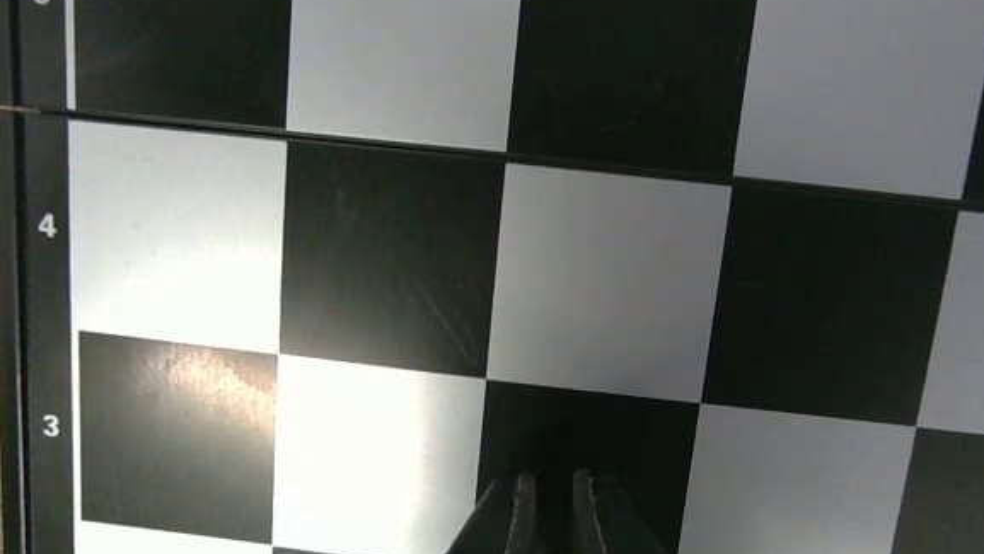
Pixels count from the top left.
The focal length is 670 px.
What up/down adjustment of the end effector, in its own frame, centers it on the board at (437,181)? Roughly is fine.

It's 4cm up in the gripper's frame.

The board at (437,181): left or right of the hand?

Left, judging by the image.

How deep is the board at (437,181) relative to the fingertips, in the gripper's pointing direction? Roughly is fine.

2cm from the fingertips.

